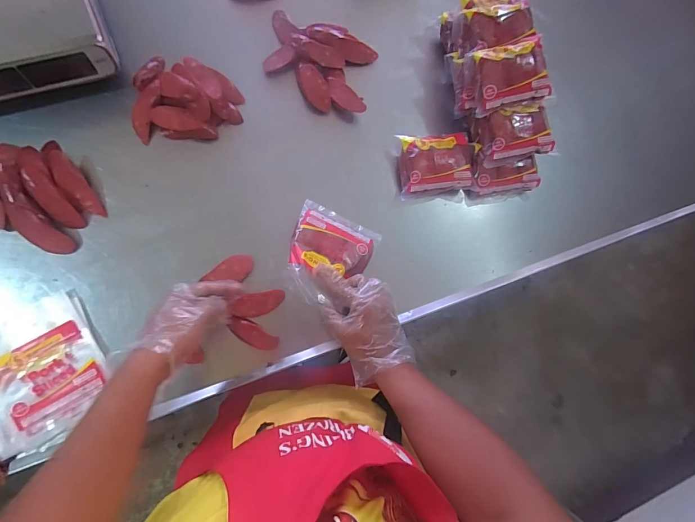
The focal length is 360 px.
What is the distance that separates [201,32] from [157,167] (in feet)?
0.874

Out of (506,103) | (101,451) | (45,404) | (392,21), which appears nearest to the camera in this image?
(101,451)

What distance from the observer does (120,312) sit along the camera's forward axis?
56.9 cm

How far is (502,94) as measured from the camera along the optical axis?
0.619m

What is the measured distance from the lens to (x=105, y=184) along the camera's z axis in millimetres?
599

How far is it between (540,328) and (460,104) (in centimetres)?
122.5

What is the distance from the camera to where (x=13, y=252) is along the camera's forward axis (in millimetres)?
554

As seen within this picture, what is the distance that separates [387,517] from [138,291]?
0.502m

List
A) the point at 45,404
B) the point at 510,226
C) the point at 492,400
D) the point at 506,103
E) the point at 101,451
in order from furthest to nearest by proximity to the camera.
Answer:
the point at 492,400 > the point at 510,226 > the point at 506,103 > the point at 45,404 > the point at 101,451

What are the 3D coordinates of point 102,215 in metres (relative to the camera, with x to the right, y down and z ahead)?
(-0.403, -0.075, 0.583)

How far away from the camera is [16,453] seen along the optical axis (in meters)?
0.516

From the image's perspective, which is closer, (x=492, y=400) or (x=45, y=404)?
(x=45, y=404)

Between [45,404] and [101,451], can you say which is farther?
[45,404]

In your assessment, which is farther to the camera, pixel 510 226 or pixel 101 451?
pixel 510 226

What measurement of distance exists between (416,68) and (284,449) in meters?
0.709

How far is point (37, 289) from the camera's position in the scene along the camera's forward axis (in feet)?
1.790

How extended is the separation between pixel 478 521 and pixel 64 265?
679mm

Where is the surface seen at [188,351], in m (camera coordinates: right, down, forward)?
(-0.211, 0.119, 0.469)

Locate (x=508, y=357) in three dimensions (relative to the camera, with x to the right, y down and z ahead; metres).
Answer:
(0.679, 0.406, 1.498)

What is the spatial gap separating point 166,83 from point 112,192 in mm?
205

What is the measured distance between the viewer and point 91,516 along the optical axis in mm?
359

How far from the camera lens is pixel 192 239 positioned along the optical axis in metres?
0.626

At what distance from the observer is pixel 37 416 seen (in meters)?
0.524
